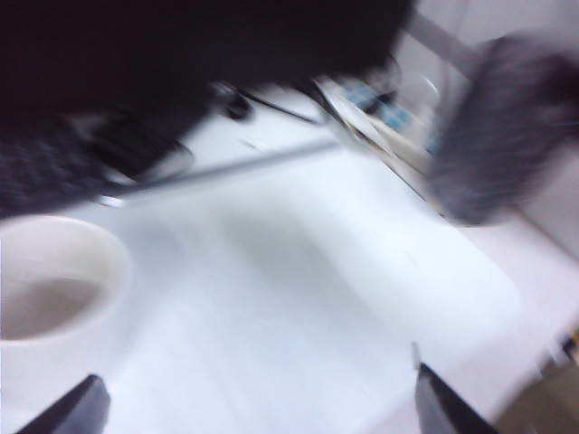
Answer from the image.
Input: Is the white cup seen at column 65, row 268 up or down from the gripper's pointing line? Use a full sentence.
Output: In the gripper's frame, the vertical direction toward the white cup seen at column 65, row 268 is down.
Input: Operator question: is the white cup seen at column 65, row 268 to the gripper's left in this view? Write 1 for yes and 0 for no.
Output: 1
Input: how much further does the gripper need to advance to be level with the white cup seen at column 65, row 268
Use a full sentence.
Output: In the pointing direction, the distance still to close between the jaws and the white cup seen at column 65, row 268 is 0.158 m.
